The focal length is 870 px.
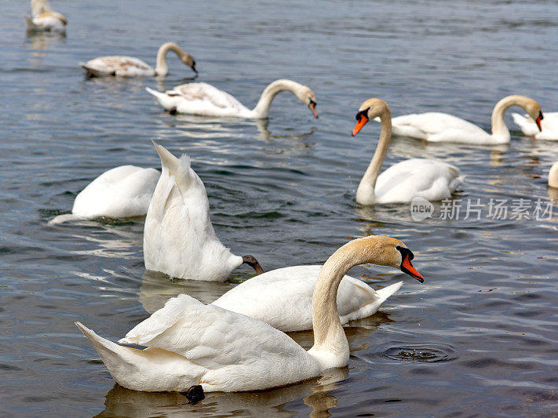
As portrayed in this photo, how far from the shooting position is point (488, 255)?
9.01 m

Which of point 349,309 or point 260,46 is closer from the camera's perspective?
point 349,309

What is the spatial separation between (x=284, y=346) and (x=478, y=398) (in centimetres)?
132

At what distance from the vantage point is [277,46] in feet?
79.5

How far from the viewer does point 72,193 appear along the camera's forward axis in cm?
1058

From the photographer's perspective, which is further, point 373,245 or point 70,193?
point 70,193

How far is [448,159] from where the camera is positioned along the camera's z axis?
13893 mm

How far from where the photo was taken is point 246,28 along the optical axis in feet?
91.0

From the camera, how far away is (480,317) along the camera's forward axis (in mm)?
7290

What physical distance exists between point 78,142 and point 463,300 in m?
7.41

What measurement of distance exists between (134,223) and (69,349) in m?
3.59

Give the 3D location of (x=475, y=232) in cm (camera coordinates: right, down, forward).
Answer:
(221, 27, 989)

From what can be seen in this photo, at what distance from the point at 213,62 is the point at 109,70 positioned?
3894mm

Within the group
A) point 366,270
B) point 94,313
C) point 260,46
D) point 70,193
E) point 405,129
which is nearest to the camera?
point 94,313

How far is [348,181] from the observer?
12.0 m

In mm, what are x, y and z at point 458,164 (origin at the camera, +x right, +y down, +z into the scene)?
(2797, -696, 13644)

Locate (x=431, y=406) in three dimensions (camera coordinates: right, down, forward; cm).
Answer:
(98, 127, 562)

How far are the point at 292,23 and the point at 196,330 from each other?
82.0 ft

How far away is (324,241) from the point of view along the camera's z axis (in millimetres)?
9263

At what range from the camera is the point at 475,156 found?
14218mm

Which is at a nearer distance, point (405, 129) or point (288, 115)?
point (405, 129)

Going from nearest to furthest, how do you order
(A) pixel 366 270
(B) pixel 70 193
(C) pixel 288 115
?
1. (A) pixel 366 270
2. (B) pixel 70 193
3. (C) pixel 288 115

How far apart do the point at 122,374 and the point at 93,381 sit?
0.39m
